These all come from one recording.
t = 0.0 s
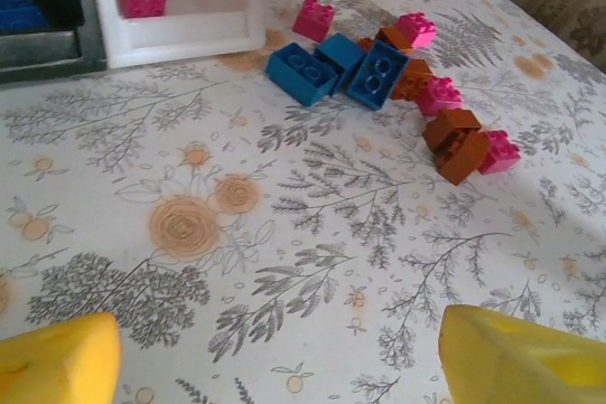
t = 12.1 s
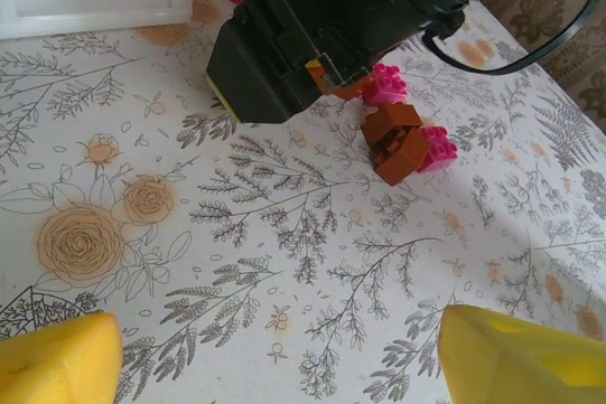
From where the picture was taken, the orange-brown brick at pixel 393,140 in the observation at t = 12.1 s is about 13 inches away.
